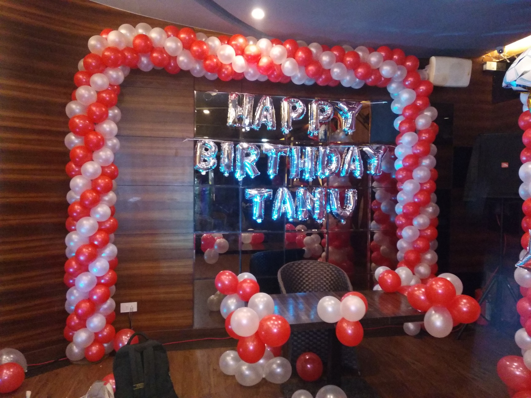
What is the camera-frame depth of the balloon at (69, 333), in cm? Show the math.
Edge pixels: (68, 326), (68, 341)
True span parallel to the image plane ≈ 12.7 cm
Span in pixels = 341 − 326 = 15 px
Focal length ≈ 400 px
Distance = focal length × true span ÷ span in pixels = 400 × 12.7 ÷ 15 = 338.7 cm
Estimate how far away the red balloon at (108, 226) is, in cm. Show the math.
Edge pixels: (98, 225), (118, 225)
True span parallel to the image plane ≈ 16.9 cm
Span in pixels = 118 − 98 = 20 px
Distance = focal length × true span ÷ span in pixels = 400 × 16.9 ÷ 20 = 338.0 cm
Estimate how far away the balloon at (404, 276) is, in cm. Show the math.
Edge pixels: (400, 266), (409, 285)
True span parallel to the image plane ≈ 15.9 cm
Span in pixels = √((409 − 400)² + (285 − 266)²) = 21 px
Distance = focal length × true span ÷ span in pixels = 400 × 15.9 ÷ 21 = 302.9 cm
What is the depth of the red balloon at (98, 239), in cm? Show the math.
Edge pixels: (89, 239), (109, 239)
True span parallel to the image plane ≈ 17.0 cm
Span in pixels = 109 − 89 = 20 px
Distance = focal length × true span ÷ span in pixels = 400 × 17.0 ÷ 20 = 340.0 cm
